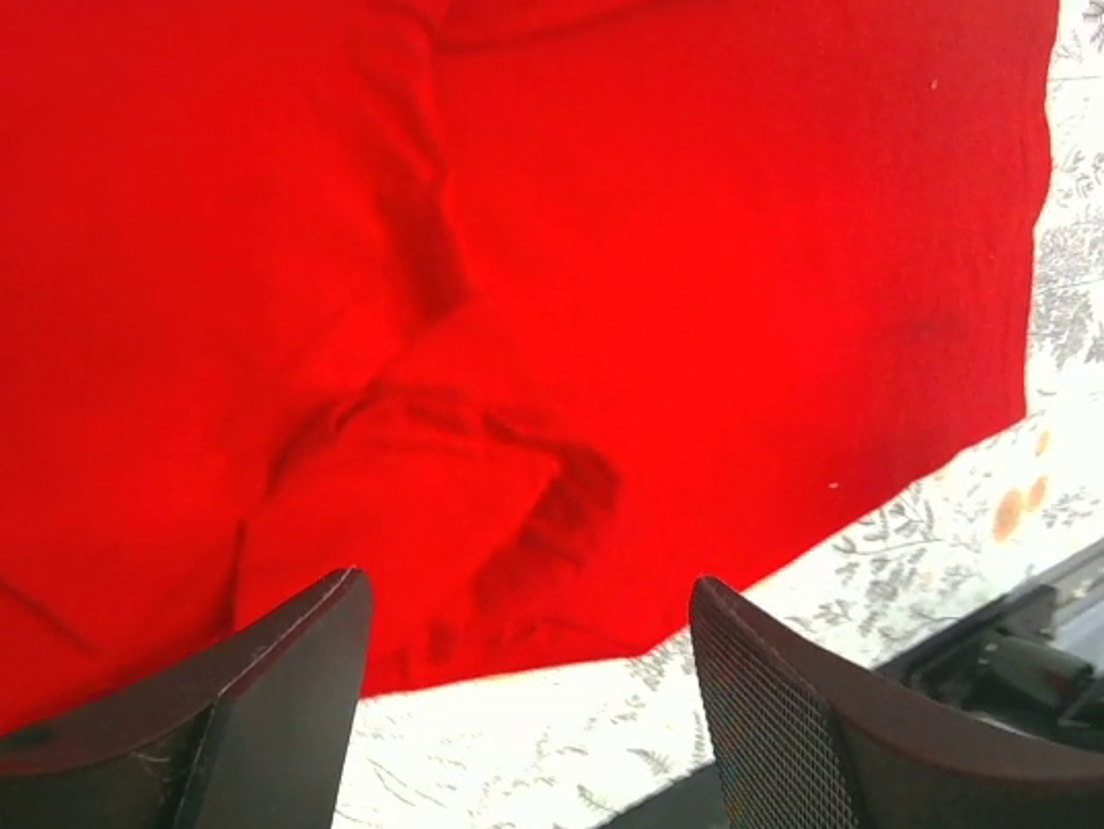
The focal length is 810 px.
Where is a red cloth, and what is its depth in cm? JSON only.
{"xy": [214, 361], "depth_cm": 21.6}
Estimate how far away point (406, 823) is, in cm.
30.5
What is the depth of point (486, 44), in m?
0.24
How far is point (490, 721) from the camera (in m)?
0.32
